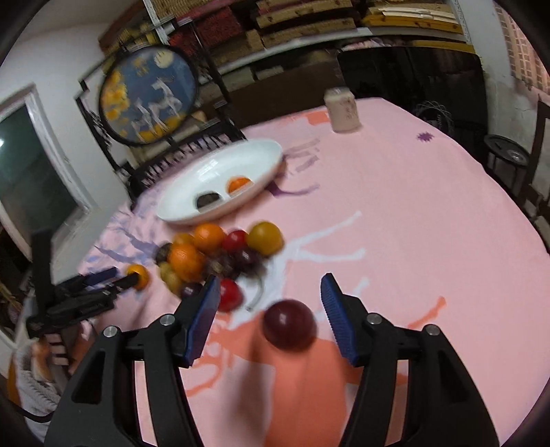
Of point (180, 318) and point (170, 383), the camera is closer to point (170, 383).
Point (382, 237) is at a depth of 18.7 cm.
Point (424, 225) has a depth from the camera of 17.4 cm.
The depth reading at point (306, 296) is 17.4 cm.
